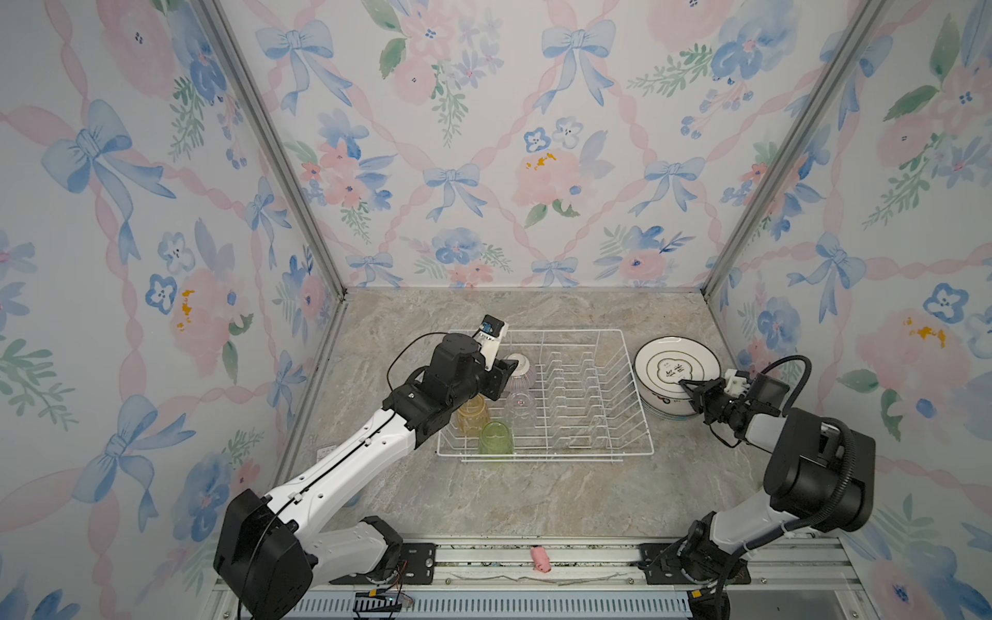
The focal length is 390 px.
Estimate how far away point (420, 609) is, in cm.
71.2
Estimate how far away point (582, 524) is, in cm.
80.7
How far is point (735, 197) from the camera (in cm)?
102.0
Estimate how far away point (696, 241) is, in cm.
112.7
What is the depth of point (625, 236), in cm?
112.3
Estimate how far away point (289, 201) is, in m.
0.979
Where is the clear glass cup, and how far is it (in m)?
(520, 406), 0.854 m
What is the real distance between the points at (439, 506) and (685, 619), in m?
0.505
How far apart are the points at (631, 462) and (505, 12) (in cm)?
96.7
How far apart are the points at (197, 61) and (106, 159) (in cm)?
31.7
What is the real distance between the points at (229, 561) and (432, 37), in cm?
91.0
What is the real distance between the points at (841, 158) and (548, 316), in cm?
73.8
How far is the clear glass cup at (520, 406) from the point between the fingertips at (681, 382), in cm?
41.4
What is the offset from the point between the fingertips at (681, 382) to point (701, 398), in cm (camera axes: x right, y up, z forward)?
-0.3, -2.0, -10.1
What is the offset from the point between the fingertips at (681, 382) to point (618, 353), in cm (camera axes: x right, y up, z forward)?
-14.9, 7.1, 2.5
